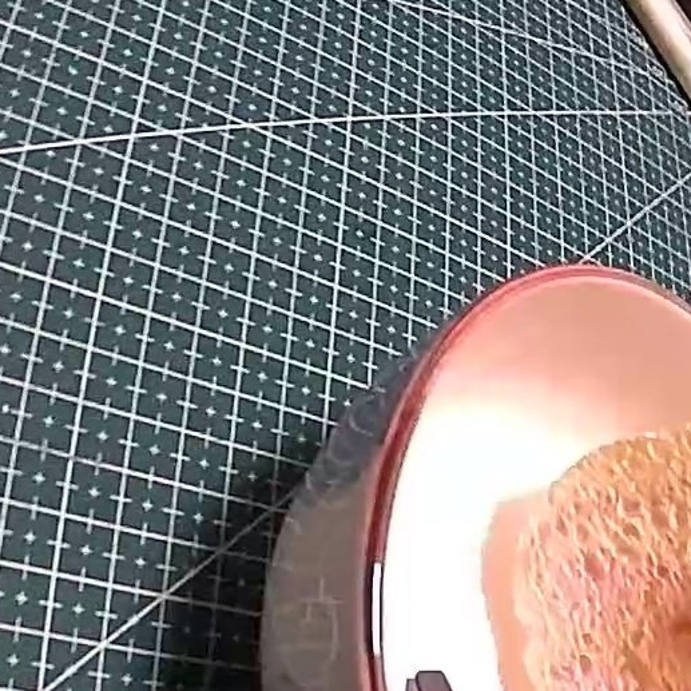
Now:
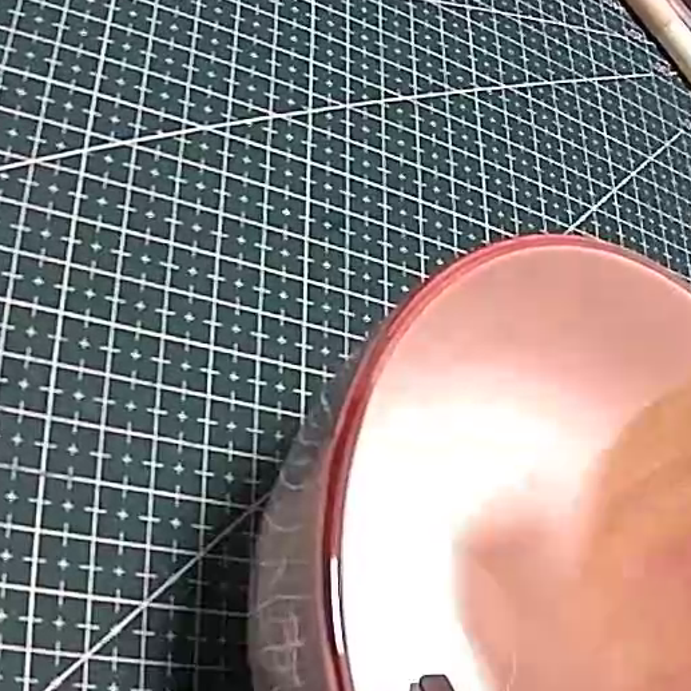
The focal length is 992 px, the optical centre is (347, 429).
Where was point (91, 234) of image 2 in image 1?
[133, 221]
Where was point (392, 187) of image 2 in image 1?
[422, 202]
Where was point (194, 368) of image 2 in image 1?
[225, 364]
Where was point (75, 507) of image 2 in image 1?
[101, 494]
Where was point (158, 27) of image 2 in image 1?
[209, 20]
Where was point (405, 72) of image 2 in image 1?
[441, 89]
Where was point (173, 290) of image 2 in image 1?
[208, 285]
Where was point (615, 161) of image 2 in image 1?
[631, 195]
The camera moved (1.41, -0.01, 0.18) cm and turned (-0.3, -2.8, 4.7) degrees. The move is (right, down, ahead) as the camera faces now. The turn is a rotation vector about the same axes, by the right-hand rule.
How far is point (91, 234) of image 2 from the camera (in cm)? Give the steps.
In image 1: (133, 221)
Lens distortion: too large to triangulate
Depth: about 18.3 cm
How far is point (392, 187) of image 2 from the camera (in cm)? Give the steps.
In image 1: (422, 202)
Lens distortion: small
With the camera's turn undone = (422, 202) rotated by (0.3, 2.8, -4.7) degrees = (452, 188)
Disparity in x = 452 - 392 = 60 px
Pixels from centre = 452 - 347 = 105 px
Depth = (focal length * move right - pixels from centre * move ahead) / disparity = (992 * 1.41 - 105 * 0.18) / 60 = (1398.72 - 18.9) / 60 = 1379.82 / 60 = 23.0 cm
